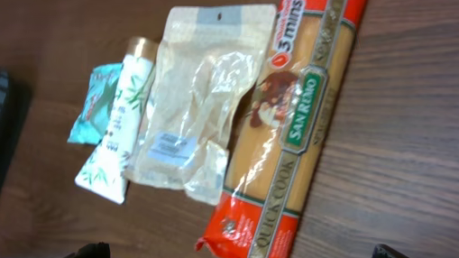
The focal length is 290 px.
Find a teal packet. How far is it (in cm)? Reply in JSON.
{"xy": [90, 125], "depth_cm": 39.5}
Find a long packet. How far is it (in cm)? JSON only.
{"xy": [252, 225], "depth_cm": 25.2}
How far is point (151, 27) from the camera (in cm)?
44.3
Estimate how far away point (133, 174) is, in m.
0.366
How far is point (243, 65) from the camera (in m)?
0.319
